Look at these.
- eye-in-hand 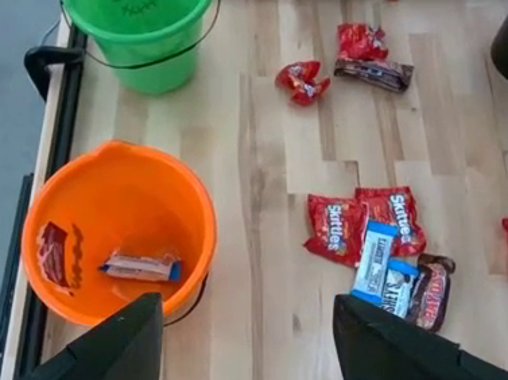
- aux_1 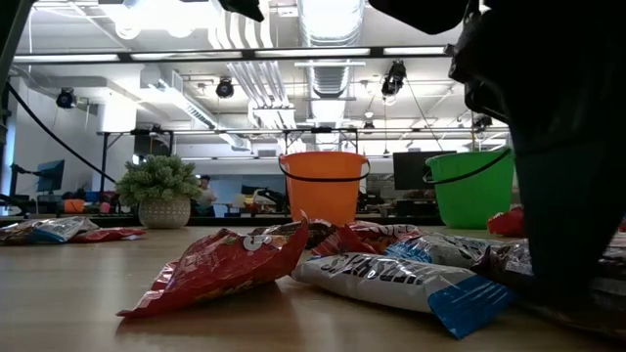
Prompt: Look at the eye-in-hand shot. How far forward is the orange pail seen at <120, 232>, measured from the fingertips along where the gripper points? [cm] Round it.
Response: Approximately 37 cm.

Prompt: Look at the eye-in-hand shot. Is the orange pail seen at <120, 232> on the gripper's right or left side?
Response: Left, no doubt.

